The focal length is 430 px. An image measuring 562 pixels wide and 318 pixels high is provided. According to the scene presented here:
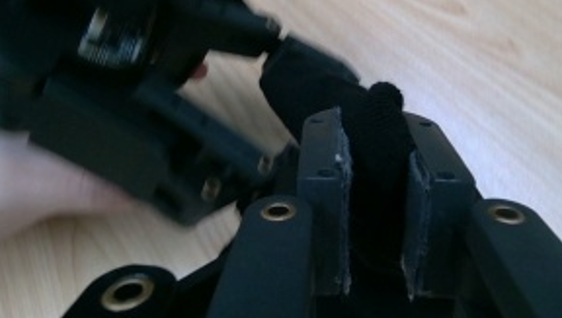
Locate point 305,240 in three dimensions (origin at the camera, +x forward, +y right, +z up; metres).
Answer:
(0.061, 0.004, -0.012)

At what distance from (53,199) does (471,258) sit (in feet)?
0.426

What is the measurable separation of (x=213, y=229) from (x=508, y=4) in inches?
7.57

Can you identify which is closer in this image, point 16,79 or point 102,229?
point 16,79

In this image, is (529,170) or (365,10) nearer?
(529,170)

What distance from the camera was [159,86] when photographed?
130 millimetres

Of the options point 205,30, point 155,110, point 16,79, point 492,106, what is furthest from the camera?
point 492,106

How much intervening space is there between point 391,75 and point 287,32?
0.067 metres

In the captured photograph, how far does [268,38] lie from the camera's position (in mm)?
173

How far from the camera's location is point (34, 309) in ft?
0.643

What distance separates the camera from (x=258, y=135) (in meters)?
0.210

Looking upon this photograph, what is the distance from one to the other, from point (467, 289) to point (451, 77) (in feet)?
0.505

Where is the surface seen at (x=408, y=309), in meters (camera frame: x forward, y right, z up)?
(0.132, 0.040, -0.047)

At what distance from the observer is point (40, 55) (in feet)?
0.362

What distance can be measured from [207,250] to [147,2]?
0.110 m

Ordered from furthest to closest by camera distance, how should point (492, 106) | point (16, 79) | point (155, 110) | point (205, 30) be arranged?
point (492, 106) > point (205, 30) > point (155, 110) > point (16, 79)

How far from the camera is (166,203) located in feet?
0.449

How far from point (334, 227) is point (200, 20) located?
0.355ft

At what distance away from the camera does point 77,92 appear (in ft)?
0.372

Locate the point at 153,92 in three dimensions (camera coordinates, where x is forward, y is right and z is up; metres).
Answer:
(0.128, -0.037, 0.020)

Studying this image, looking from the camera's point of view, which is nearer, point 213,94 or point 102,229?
point 102,229

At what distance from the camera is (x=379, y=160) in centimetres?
8.8

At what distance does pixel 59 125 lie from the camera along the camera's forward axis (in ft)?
0.386
